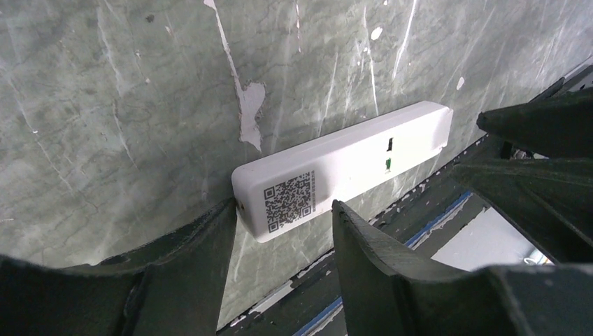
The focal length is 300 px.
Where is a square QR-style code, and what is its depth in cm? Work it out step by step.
Position in the image: (289, 197)
Endpoints: (265, 211), (315, 191)
Apparent size = √((315 − 265)² + (211 − 191)²) = 54 px
True size ≈ 2.7 cm
Depth = focal length × true size ÷ apparent size = 300 × 2.7 ÷ 54 = 15.0 cm
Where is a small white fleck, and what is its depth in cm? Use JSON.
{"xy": [375, 34], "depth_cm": 16.3}
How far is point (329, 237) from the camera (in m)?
0.21
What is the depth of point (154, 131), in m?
0.12
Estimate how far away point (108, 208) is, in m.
0.12
